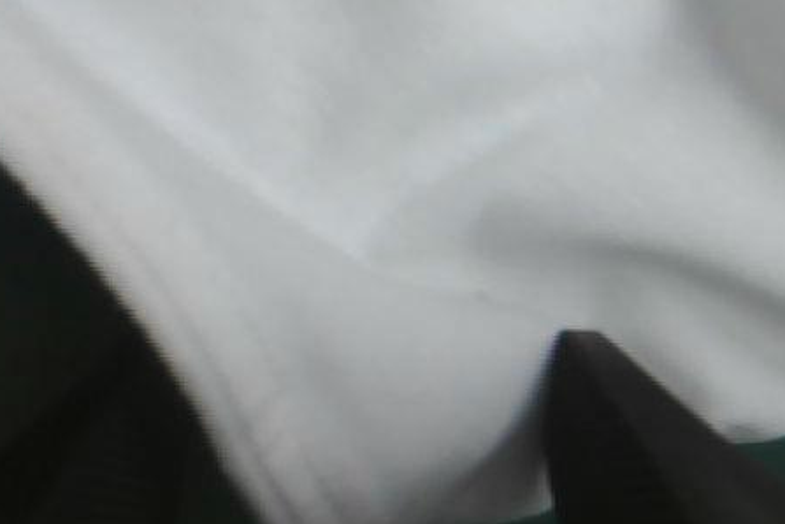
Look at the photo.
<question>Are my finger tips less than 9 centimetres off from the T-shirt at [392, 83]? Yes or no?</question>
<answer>Yes.</answer>
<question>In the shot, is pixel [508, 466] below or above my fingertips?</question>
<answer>Below.</answer>
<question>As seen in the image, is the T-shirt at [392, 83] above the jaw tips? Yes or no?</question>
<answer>Yes.</answer>
